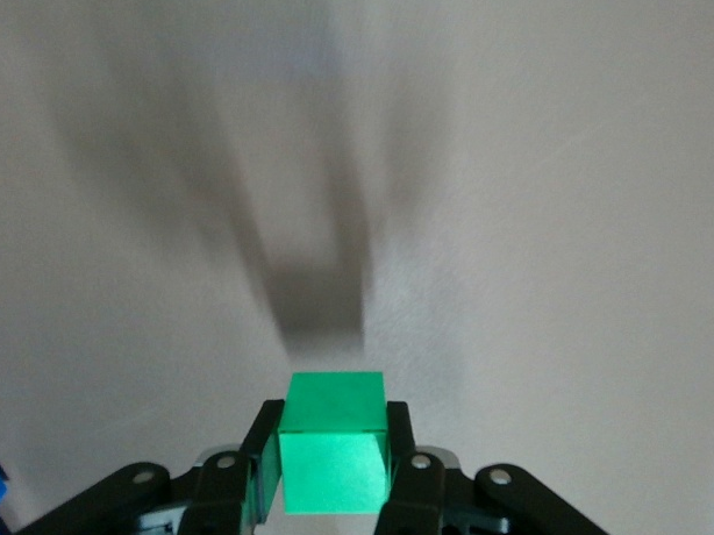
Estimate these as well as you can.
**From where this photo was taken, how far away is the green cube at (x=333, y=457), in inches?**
Around 5.4 in

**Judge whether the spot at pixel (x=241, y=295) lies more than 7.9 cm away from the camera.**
Yes

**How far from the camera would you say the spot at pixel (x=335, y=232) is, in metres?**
Around 0.184 m

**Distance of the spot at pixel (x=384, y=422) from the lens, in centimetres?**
Around 14.1 cm

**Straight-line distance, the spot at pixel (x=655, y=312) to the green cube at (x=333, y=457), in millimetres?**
Around 162 mm

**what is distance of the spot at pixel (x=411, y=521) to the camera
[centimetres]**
Around 8.7 cm

